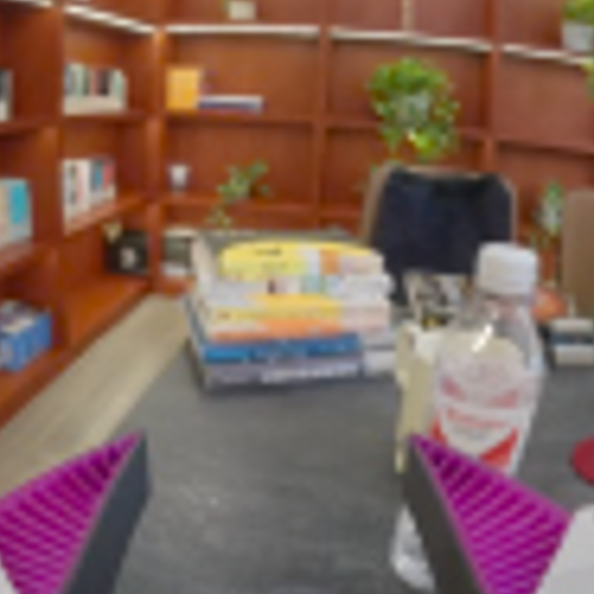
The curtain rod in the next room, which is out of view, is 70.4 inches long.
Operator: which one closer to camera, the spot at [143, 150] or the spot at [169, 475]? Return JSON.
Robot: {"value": "spot at [169, 475]"}
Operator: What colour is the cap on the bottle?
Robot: The bottle's cap is white.
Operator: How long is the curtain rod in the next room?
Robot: 70.4 inches
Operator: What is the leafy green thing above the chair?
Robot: It is a plant.
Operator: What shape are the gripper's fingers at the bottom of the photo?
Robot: The gripper's fingers look triangular, narrowing to a point.
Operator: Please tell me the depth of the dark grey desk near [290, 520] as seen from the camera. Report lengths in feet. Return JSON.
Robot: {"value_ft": 1.3}
